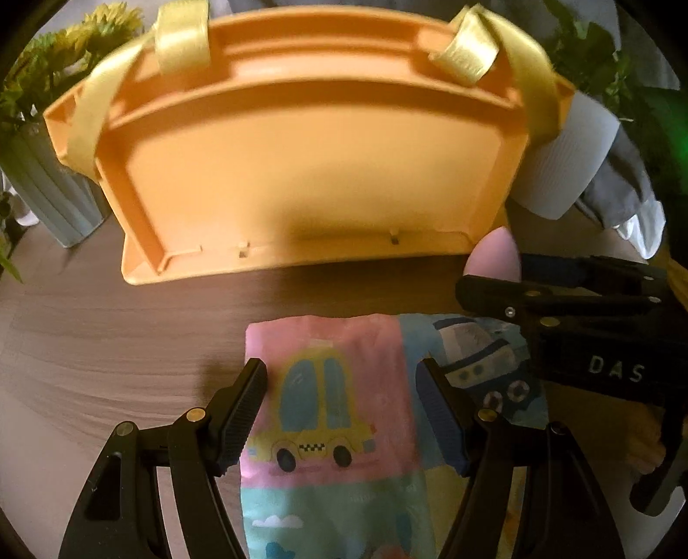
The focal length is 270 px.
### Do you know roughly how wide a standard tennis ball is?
About 6.7 cm

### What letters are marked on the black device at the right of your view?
It is marked with the letters DAS.

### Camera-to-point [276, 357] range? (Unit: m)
0.122 m

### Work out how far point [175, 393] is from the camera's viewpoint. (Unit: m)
0.111 m

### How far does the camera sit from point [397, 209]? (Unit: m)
0.153 m

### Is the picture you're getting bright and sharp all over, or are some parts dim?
Fairly clear, with dark corners

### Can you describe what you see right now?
I see an orange plastic container with gold ribbons on a wooden surface, a colourful cloth with vehicle pictures in front of it, black gripper fingers, another black gripper holding something pink, and plants in the background.

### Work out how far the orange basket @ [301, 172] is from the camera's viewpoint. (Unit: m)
0.126 m

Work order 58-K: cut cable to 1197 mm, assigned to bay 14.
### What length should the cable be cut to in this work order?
The cable should be cut to 1197 mm.

